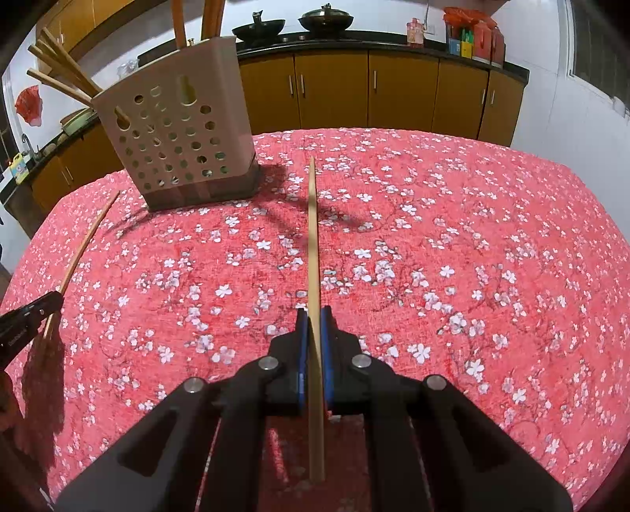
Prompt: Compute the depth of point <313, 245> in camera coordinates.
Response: 160 mm

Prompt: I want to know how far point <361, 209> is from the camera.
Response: 188 mm

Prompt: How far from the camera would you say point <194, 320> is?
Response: 133 mm

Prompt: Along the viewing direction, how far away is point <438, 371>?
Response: 104 mm

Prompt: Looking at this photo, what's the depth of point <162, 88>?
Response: 119 mm

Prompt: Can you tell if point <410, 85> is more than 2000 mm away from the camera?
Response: no

